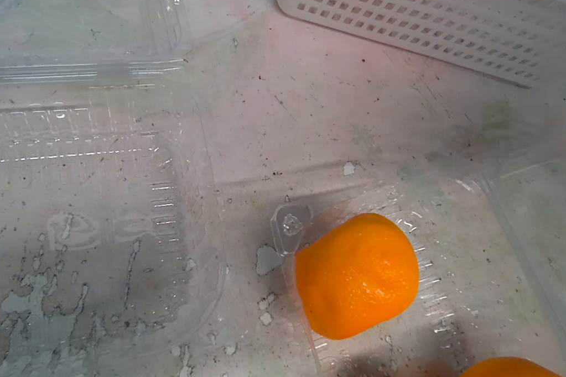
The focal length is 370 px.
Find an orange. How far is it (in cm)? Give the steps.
Pixel: (356, 270)
Opposite edges: (301, 300), (413, 248)
Span in pixels = √((413 - 301)² + (300 - 248)²) = 123 px
Physical span ≈ 6.8 cm
Depth = focal length · physical span / span in pixels = 370 · 6.8 / 123 = 20.5 cm
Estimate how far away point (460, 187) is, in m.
0.310
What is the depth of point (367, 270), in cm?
19.7
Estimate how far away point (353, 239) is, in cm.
20.5
